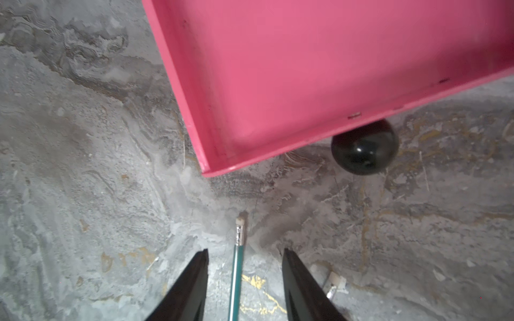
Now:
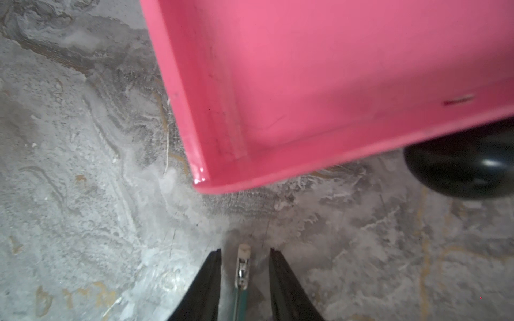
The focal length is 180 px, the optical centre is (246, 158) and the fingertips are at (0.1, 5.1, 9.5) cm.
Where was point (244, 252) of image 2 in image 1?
[239, 220]
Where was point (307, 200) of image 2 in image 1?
[283, 183]
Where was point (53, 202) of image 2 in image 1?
[107, 195]
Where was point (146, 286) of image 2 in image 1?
[174, 248]
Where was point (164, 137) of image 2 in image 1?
[181, 144]
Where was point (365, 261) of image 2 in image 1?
[323, 224]
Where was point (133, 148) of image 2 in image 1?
[160, 153]
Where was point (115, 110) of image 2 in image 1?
[145, 126]
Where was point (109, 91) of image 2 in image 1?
[140, 113]
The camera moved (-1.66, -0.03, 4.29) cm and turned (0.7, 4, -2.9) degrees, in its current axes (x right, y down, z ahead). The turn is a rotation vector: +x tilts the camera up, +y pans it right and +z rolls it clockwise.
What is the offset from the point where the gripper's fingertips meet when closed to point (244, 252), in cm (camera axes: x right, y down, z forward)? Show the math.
Match in image 1: (239, 220)
Lens distortion: small
Corrected for the turn = (239, 220) rotated by (-0.7, -4, 2.9) degrees = (223, 222)
Disparity in y = 222 - 252 = -30 px
Pixels from centre = 222 - 158 = 64 px
Depth = (focal length * move down - pixels from centre * move ahead) / disparity = (180 * (-0.03) - 64 * 4.29) / (-30) = (-5.4 - 274.56) / (-30) = -279.96 / (-30) = 9.3 cm
Right of the camera ~ -0.1 cm
Down from the camera ~ 4.5 cm
From the fingertips = (right, down, depth) - fingertips = (-0.1, 4.5, 9.3) - (0.1, 5.1, 9.5) = (-0.2, -0.6, -0.2) cm
Is that point where the fingertips would close? yes
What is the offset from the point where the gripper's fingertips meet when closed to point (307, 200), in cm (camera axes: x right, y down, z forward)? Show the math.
Match in image 1: (283, 183)
Lens distortion: small
Corrected for the turn = (283, 183) rotated by (-0.7, -4, 2.9) degrees = (269, 186)
Disparity in x = 269 - 307 = -38 px
Pixels from centre = 269 - 246 = 23 px
Depth = (focal length * move right - pixels from centre * move ahead) / disparity = (180 * (-1.66) - 23 * 4.29) / (-38) = (-298.8 - 98.67) / (-38) = -397.47 / (-38) = 10.5 cm
Right of the camera ~ 3.5 cm
Down from the camera ~ 2.3 cm
From the fingertips = (right, down, depth) - fingertips = (3.5, 2.3, 10.5) - (0.1, 5.1, 9.5) = (3.4, -2.8, 1.0) cm
Is that point where the fingertips would close? no
